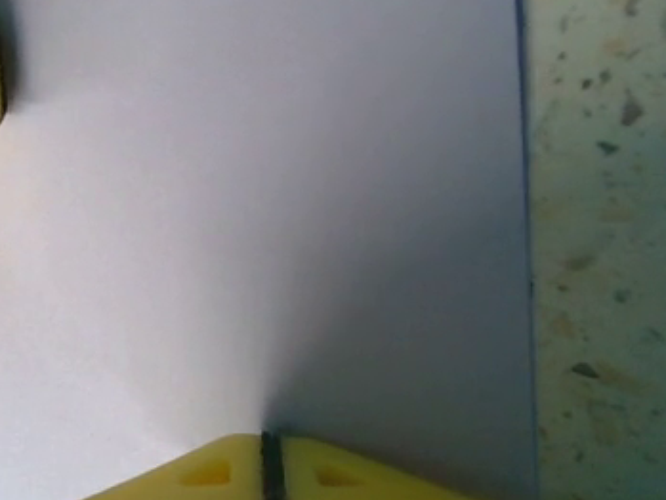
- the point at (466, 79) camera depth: 6.5 cm.
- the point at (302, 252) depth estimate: 8.0 cm.
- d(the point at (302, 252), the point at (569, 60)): 3.3 cm.
